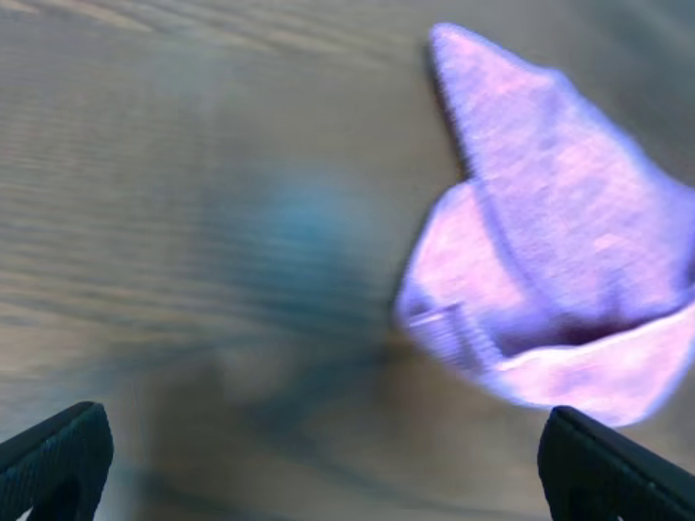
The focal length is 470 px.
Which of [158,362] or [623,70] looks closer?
[158,362]

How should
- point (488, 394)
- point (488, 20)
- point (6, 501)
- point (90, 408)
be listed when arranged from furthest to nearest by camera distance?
1. point (488, 20)
2. point (488, 394)
3. point (90, 408)
4. point (6, 501)

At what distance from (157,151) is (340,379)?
0.483ft

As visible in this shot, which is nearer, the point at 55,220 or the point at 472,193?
the point at 55,220

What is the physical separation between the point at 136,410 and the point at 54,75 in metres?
0.183

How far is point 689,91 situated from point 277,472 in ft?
1.387

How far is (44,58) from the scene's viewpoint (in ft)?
0.796

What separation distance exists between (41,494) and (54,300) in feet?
0.472

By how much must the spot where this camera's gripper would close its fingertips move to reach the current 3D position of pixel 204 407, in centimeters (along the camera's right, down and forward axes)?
(-5.3, 2.7, 9.6)

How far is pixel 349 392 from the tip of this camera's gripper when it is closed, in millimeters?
118

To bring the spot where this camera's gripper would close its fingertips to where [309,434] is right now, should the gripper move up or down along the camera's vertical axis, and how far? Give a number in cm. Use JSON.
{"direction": "down", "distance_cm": 4.0}

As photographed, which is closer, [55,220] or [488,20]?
[55,220]

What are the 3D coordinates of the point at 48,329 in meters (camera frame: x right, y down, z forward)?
(-0.124, 0.029, 0.187)

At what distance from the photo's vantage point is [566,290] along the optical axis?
23.9 cm

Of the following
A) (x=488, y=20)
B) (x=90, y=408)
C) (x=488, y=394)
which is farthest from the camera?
(x=488, y=20)

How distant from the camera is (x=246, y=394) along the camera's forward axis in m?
0.197

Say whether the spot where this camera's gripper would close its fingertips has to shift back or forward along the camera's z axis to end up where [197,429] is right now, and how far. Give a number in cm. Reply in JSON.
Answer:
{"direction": "forward", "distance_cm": 9.2}

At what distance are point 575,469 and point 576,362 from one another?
0.405ft

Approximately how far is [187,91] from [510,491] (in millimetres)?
258

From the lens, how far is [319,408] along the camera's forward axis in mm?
203

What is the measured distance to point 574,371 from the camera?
19.6 cm

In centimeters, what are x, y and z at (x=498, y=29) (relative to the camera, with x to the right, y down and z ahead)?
(11.3, -17.3, 35.8)

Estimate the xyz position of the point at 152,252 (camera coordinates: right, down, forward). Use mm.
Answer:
(-90, -4, 213)

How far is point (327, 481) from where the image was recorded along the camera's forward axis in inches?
7.55

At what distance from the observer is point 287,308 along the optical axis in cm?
21.9

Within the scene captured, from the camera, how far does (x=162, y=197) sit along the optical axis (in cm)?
22.6

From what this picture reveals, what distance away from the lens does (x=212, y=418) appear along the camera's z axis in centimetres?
19.0
